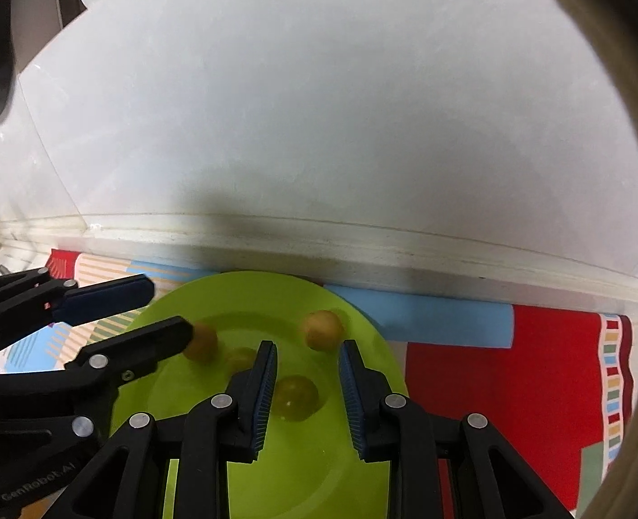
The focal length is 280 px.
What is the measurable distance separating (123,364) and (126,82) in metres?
0.162

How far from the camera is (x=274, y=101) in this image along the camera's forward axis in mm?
127

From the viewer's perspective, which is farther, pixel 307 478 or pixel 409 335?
pixel 409 335

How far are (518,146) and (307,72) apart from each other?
11.7 centimetres

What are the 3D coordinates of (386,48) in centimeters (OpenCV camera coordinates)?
(3.1, -9.6, 9.6)

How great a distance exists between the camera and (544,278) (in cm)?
16.6

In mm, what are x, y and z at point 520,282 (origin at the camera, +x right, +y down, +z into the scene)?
(152, 15, 169)

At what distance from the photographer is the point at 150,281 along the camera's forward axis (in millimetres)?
126

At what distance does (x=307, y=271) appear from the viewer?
0.201 metres

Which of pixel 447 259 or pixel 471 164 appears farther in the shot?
pixel 447 259

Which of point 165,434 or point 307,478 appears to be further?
point 307,478

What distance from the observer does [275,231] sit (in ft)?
0.640

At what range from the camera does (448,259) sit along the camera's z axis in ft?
0.586

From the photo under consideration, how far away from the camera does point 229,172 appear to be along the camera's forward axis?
16.6 cm

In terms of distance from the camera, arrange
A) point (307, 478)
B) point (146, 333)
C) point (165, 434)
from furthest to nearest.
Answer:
1. point (307, 478)
2. point (146, 333)
3. point (165, 434)

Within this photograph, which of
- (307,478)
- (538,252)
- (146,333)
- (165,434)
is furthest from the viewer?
(538,252)

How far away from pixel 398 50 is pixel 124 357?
17.2 cm

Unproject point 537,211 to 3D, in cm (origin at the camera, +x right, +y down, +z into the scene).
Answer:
(14.4, -3.4, 13.9)

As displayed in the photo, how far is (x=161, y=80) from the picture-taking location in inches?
4.60

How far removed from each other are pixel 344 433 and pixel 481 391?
0.102 meters

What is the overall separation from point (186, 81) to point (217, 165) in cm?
6.0

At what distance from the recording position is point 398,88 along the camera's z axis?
111 mm

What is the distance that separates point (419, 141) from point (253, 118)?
3.52 inches
